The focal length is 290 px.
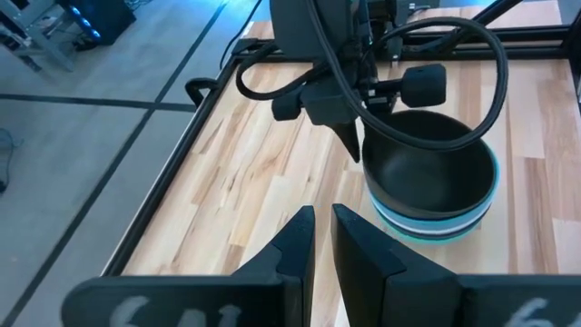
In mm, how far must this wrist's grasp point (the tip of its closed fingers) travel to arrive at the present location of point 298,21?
169

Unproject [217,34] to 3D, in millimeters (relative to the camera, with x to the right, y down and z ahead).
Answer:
(-698, -1219, 2691)

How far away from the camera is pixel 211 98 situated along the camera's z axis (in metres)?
0.739

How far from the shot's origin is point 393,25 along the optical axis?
632 mm

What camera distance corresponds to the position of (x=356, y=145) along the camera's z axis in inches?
14.12

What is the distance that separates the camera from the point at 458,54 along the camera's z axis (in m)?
0.608

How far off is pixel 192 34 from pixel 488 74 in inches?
111.17

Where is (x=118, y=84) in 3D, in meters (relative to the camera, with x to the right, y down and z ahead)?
(-1.588, -0.750, 2.648)

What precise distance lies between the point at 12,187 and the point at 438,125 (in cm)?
299.8

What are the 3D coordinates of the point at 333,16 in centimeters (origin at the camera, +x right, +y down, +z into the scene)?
(3.0, -11.2, 21.9)

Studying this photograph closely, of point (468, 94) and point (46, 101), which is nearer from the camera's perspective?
point (468, 94)

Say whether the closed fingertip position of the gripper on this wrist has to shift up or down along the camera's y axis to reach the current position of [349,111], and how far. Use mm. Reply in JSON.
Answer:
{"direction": "up", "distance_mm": 69}

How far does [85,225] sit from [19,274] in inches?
17.69

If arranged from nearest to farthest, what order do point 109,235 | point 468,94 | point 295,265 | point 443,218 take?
1. point 295,265
2. point 443,218
3. point 468,94
4. point 109,235

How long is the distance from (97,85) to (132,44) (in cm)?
60.4

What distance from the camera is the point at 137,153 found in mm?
2067

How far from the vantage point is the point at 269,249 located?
2.77 inches

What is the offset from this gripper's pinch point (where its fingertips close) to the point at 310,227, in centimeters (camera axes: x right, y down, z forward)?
(-0.5, -0.2, -2.5)

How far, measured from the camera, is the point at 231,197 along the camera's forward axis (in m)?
0.575

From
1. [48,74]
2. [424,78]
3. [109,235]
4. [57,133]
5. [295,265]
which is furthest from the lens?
[48,74]

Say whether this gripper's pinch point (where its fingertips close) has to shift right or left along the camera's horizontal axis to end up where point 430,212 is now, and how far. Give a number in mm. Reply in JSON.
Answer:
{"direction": "right", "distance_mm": 142}

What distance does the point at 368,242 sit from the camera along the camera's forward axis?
7.3cm

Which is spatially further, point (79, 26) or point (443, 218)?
point (79, 26)

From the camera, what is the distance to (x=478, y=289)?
35mm

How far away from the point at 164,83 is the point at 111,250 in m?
1.424

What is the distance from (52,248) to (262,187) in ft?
6.391

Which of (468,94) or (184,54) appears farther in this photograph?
(184,54)
